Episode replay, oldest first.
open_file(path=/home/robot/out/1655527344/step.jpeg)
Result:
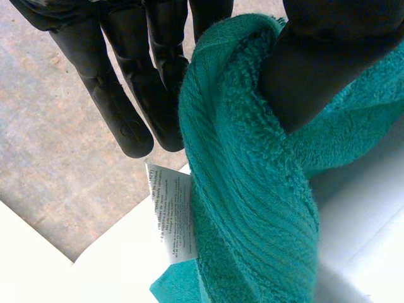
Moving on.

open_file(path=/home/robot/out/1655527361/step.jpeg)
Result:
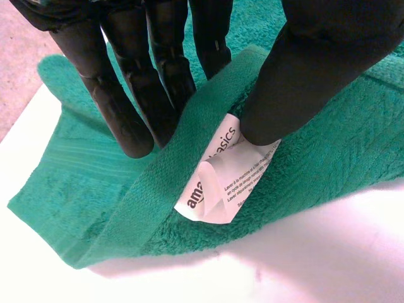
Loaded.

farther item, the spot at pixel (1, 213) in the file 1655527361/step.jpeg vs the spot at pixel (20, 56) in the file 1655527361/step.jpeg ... spot at pixel (20, 56) in the file 1655527361/step.jpeg
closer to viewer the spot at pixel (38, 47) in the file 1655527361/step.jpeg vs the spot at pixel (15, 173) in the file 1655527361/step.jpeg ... spot at pixel (15, 173) in the file 1655527361/step.jpeg
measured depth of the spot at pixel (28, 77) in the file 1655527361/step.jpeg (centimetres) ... 52.1
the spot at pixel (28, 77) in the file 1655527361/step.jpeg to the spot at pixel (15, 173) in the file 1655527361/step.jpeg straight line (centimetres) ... 24.3
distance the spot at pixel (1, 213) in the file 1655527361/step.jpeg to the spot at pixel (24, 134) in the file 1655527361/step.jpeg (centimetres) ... 17.4
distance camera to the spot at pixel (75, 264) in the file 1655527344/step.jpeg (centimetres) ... 61.9
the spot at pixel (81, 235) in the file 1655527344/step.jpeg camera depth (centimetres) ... 66.5
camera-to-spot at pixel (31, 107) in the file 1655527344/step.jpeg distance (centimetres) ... 59.0
